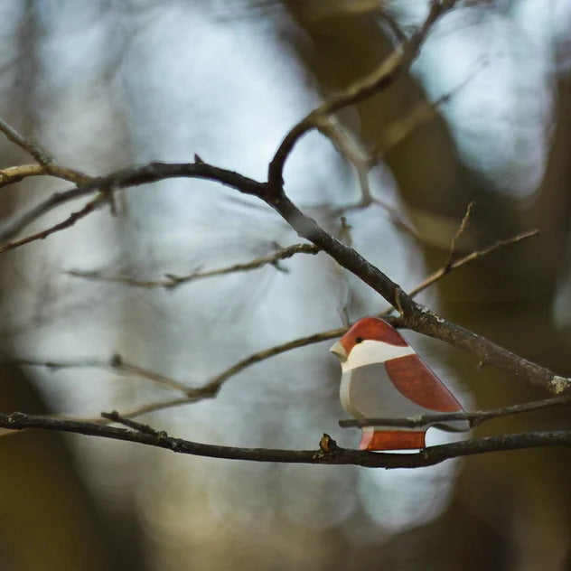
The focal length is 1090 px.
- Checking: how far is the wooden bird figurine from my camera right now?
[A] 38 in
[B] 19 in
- B
